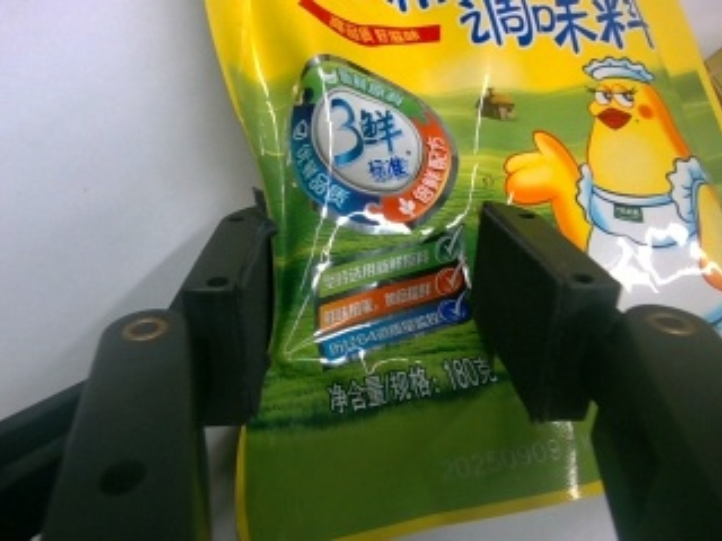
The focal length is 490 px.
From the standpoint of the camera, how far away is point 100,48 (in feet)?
0.365

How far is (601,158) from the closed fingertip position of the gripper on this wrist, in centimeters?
6.2

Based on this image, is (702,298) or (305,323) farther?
(702,298)

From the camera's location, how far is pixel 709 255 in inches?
4.64

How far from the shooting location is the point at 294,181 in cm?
8.9

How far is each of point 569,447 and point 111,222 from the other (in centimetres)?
9.6

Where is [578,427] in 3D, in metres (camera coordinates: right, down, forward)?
(0.035, 0.026, 0.080)

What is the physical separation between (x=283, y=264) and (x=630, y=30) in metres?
0.123

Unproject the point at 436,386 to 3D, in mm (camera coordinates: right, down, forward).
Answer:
(13, 19, 82)

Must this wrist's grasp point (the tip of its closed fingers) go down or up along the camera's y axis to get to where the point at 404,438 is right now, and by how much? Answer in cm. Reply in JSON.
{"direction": "down", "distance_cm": 2.0}

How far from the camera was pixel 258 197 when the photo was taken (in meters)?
0.110

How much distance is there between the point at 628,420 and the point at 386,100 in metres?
0.077

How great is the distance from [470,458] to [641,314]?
1.32 inches

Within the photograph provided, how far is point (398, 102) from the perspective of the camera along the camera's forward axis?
10.8cm

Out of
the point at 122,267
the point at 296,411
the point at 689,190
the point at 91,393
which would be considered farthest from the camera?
the point at 689,190

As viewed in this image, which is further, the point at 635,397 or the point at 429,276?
the point at 429,276

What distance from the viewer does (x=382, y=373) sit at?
0.079 meters

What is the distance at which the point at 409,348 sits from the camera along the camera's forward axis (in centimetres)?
8.6

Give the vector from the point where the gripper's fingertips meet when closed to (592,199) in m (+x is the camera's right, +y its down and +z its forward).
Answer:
(0.047, -0.023, 0.003)

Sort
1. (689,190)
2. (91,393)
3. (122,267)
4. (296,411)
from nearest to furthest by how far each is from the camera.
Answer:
(91,393) < (296,411) < (122,267) < (689,190)

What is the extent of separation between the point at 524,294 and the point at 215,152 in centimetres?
7.5

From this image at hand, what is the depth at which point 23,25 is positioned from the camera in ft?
0.353

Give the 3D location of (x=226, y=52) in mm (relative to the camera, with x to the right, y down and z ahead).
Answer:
(-27, -43, 96)

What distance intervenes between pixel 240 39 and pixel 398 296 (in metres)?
0.061

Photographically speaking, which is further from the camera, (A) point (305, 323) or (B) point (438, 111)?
(B) point (438, 111)

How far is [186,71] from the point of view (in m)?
0.116

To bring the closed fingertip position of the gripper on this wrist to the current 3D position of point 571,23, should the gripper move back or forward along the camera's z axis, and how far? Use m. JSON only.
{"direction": "forward", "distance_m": 0.019}
